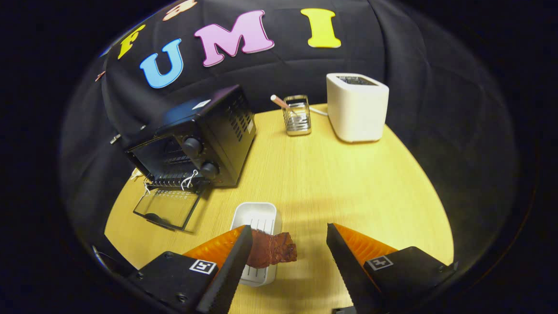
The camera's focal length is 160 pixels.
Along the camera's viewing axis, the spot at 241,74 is 62.9cm out.
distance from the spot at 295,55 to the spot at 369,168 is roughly 63.7cm
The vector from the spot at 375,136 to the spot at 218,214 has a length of 41.8cm.
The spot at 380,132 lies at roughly 32.8cm from the camera.
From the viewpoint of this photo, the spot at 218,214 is 28.5cm away.
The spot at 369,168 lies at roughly 29.6cm from the camera.
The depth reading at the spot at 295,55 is 57.0cm.
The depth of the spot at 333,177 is 30.4cm.
